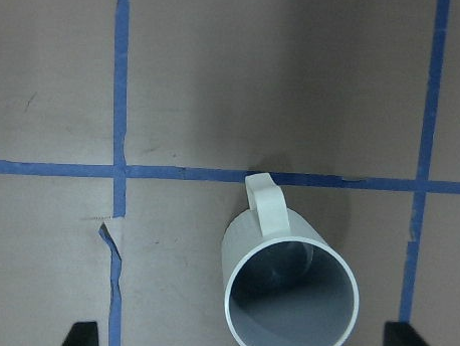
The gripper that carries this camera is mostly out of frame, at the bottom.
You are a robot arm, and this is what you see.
Input: How far should you strafe to line up with the cup located at x=291, y=295?
Output: 57mm right
Input: Quick check: fingertips to the cup located at x=291, y=295, along the approach axis, how far?
Output: 200mm
